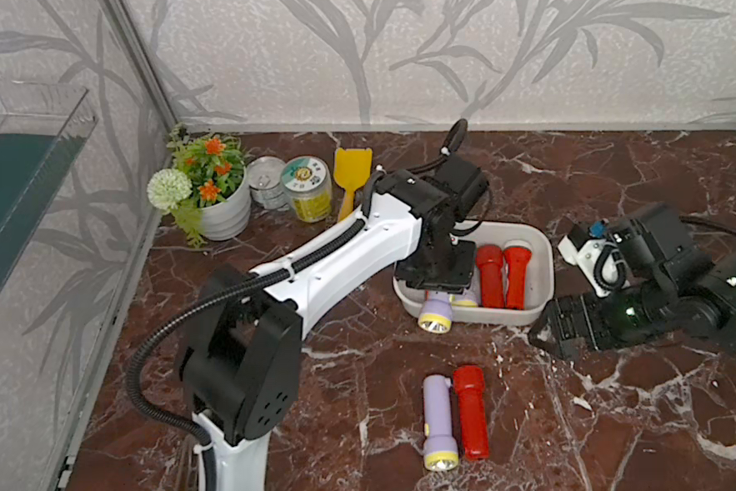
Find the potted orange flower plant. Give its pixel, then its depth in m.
(206, 188), 0.969 m
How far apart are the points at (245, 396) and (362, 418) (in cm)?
41.7
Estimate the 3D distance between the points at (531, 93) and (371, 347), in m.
0.585
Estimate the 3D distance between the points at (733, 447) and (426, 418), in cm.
42.9
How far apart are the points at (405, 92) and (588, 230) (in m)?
0.600
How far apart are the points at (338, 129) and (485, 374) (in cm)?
59.5
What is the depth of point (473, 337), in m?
0.953
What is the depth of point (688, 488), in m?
0.816
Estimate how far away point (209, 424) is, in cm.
53.9
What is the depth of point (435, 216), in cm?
64.7
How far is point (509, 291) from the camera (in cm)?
96.7
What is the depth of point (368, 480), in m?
0.824
